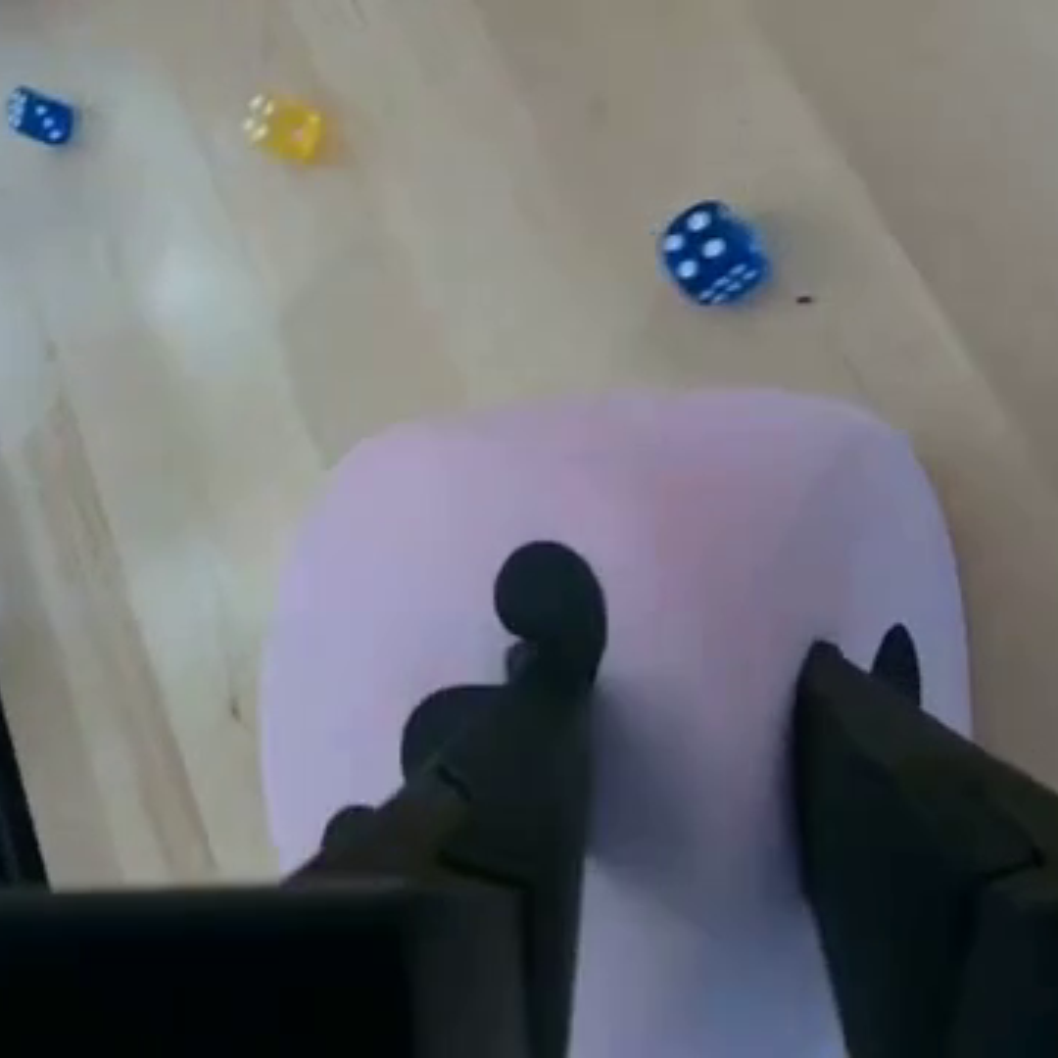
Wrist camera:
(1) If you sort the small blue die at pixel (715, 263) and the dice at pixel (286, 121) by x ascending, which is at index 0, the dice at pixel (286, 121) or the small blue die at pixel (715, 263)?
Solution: the dice
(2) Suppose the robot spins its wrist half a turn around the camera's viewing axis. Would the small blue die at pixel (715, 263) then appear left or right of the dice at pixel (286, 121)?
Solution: left
